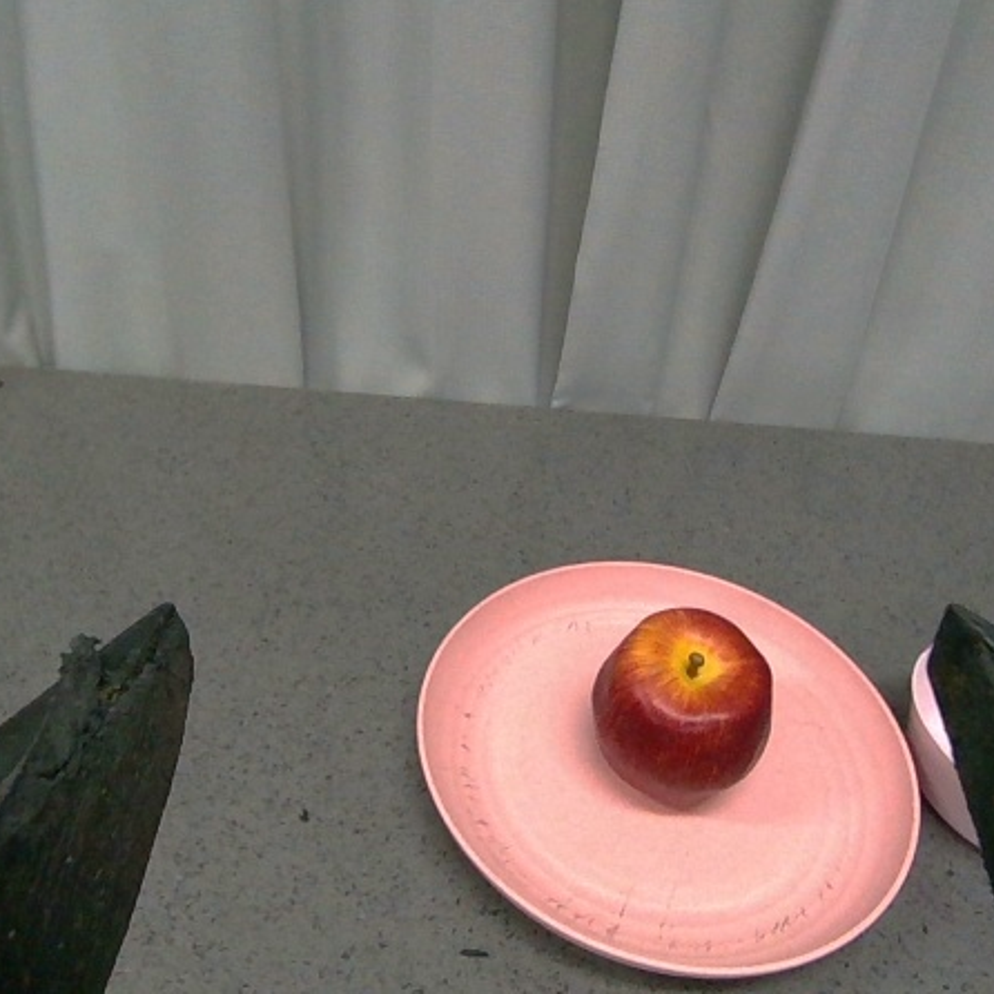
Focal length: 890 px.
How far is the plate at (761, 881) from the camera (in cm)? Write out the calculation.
Real size ≈ 22.4 cm
Edge pixels: (426, 679), (911, 860)
Size in the image = sqrt((911 - 426)^2 + (860 - 679)^2) = 518 px
Distance from the camera = focal length * real size / size in the image = 890 * 22.4 / 518 = 38.5 cm
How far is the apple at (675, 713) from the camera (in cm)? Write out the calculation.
Real size ≈ 8.2 cm
Edge pixels: (617, 773), (749, 640)
Size in the image = sqrt((749 - 617)^2 + (773 - 640)^2) = 187 px
Distance from the camera = focal length * real size / size in the image = 890 * 8.2 / 187 = 39.0 cm
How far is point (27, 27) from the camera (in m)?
0.589
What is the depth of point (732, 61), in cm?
57.3
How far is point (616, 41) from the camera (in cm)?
55.4
